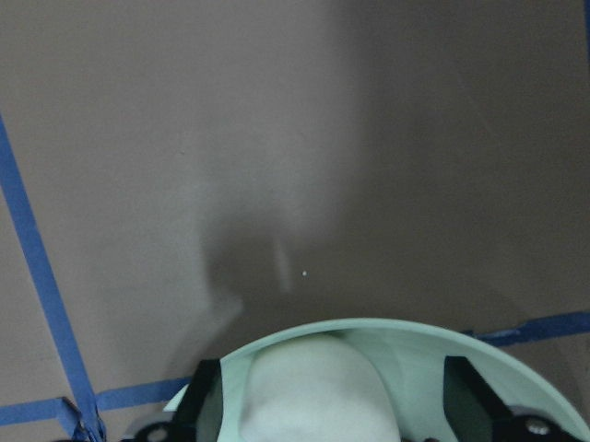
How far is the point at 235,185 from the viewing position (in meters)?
0.178

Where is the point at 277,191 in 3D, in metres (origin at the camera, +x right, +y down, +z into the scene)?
(-0.010, -0.012, 0.178)

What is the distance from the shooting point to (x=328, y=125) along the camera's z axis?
0.562 feet

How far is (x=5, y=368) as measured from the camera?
20.2cm

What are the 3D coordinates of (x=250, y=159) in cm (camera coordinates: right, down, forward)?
(-2.1, -2.5, 17.6)

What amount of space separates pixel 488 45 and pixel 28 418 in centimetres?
26.3

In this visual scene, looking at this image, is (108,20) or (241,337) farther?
(241,337)

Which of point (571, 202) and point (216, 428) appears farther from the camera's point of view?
point (571, 202)

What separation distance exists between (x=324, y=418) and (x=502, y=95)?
13.6 centimetres

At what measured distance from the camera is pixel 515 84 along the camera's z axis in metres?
0.164

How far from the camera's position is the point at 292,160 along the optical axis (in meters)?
0.175

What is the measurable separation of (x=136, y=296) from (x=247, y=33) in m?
0.121

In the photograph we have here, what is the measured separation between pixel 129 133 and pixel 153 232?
42 millimetres

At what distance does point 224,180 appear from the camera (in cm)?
17.8

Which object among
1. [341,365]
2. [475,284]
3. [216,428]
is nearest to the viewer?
[216,428]

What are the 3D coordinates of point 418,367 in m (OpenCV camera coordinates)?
(0.049, 0.062, 0.180)

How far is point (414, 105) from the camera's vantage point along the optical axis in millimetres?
168

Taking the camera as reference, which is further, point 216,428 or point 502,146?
point 502,146

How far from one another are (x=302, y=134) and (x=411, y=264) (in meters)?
0.071

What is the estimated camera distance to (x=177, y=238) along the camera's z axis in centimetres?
18.5

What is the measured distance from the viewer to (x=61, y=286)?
19.2 cm

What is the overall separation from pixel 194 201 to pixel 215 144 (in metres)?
0.026

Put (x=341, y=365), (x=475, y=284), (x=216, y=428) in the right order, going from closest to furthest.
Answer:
(x=216, y=428)
(x=341, y=365)
(x=475, y=284)
